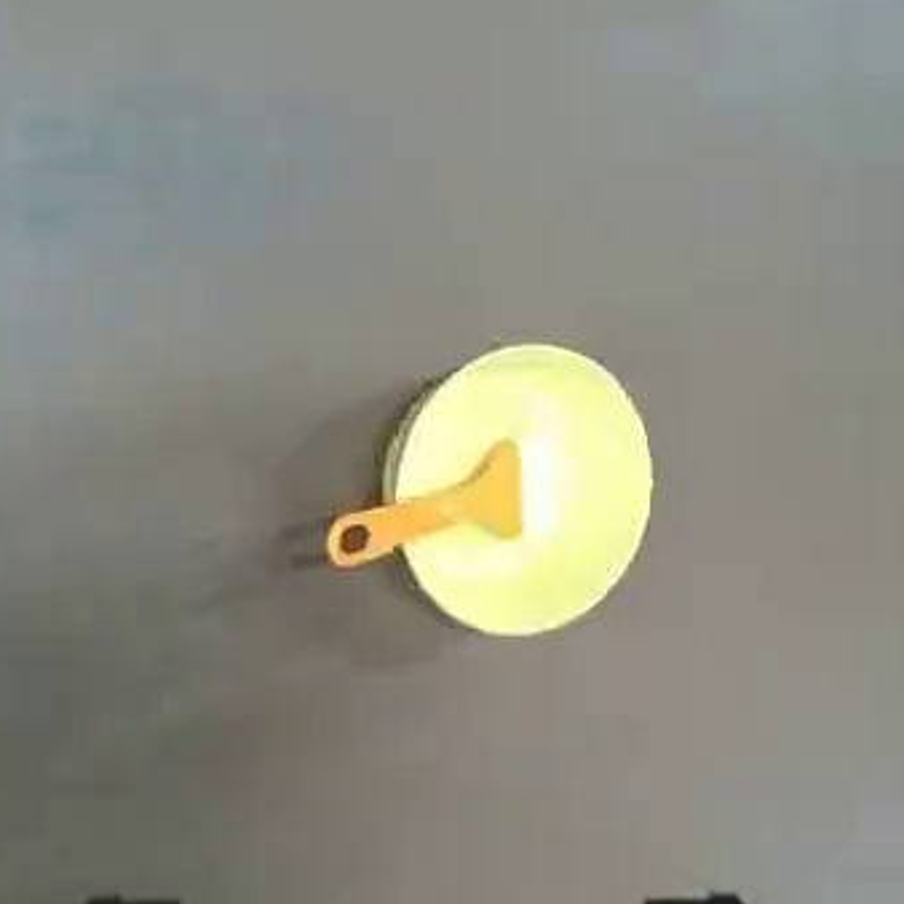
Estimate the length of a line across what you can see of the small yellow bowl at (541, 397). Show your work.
Actual span ≈ 11.6 cm
Opposite edges: (462, 366), (584, 610)
Span in the image = √((584 − 462)² + (610 − 366)²) = 273 px
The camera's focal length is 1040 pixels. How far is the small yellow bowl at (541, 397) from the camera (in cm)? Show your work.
Distance from the camera = focal length × actual span ÷ span in the image = 1040 × 11.6 ÷ 273 = 44.2 cm
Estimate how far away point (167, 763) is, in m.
0.423
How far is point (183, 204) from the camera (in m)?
0.381
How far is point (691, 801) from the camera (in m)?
0.561
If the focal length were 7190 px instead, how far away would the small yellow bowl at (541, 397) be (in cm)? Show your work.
Distance from the camera = focal length × actual span ÷ span in the image = 7190 × 11.6 ÷ 273 = 305.5 cm
